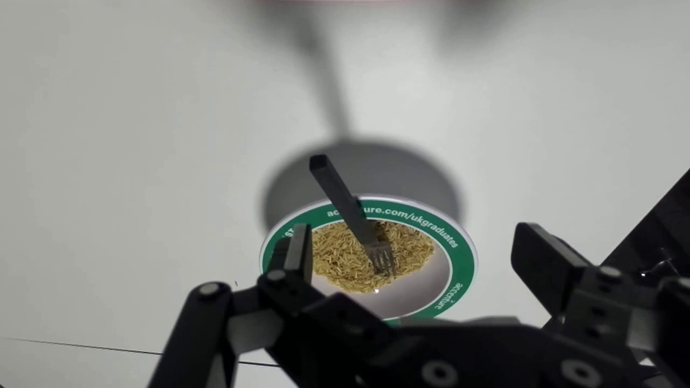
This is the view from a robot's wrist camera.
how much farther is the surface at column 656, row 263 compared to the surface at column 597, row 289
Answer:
Approx. 0.309 m.
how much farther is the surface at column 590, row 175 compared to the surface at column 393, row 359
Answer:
Approx. 0.198 m.
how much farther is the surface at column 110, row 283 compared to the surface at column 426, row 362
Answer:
Approx. 0.324 m.
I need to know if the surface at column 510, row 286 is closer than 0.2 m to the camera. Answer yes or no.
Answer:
No.
